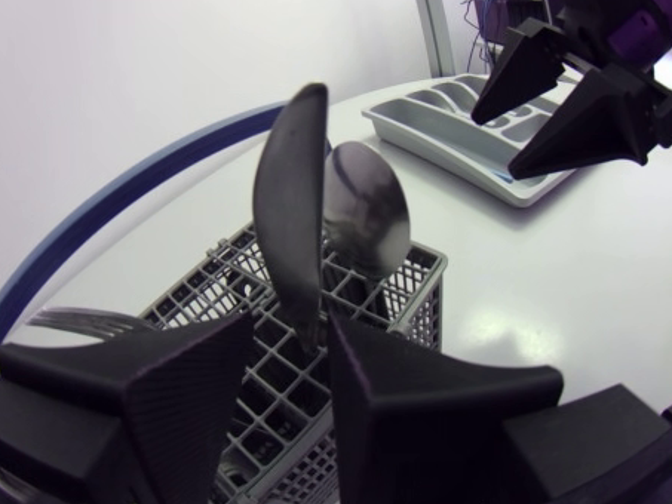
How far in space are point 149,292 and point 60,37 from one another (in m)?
0.500

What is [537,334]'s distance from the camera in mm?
242

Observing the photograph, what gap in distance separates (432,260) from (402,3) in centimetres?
119.2

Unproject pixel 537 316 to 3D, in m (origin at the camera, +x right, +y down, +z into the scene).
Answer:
(0.178, 0.059, 0.254)

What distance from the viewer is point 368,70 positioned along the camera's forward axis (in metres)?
0.946

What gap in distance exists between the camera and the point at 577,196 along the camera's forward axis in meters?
0.344

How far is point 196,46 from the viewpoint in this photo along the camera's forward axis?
561mm

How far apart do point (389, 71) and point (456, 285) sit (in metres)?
0.953

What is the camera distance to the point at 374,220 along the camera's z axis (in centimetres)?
11.1

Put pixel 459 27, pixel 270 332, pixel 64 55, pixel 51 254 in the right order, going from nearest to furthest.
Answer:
1. pixel 51 254
2. pixel 270 332
3. pixel 64 55
4. pixel 459 27

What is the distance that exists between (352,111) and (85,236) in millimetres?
734

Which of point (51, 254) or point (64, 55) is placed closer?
point (51, 254)

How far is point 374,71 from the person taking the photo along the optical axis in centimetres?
96.3

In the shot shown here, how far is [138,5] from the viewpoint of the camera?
43.5cm

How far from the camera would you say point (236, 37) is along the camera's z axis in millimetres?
616

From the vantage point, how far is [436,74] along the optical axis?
846 mm

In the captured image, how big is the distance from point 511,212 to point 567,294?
132mm

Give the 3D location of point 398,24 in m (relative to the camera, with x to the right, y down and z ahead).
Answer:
(0.234, -0.789, 0.967)

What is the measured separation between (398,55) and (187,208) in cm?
90.1

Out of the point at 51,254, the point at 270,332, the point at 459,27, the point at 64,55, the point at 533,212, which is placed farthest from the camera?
the point at 459,27

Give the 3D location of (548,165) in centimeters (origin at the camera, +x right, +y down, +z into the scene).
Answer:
(11.5, -4.4, 15.0)

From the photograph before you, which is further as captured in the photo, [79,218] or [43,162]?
[43,162]

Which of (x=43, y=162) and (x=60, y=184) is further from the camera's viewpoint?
(x=60, y=184)
